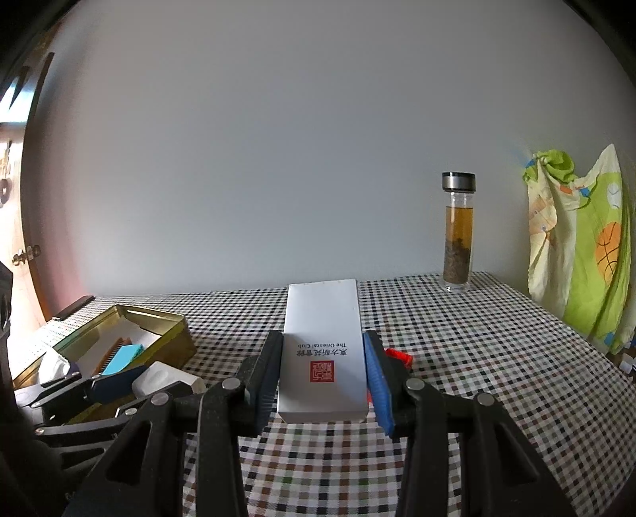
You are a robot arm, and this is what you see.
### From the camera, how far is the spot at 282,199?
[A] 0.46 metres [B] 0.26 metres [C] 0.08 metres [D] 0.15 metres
[A] 0.46 metres

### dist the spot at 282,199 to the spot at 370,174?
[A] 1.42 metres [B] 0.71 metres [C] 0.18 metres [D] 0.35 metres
[C] 0.18 metres

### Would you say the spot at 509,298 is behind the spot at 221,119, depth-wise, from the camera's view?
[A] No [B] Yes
[A] No

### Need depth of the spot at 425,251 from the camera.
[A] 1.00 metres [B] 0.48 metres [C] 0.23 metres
[B] 0.48 metres

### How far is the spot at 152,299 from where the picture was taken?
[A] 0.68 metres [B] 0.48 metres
[B] 0.48 metres

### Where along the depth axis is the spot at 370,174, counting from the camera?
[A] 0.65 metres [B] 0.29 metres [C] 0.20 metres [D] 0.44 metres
[D] 0.44 metres

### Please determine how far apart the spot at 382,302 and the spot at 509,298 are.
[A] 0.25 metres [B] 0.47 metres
[A] 0.25 metres

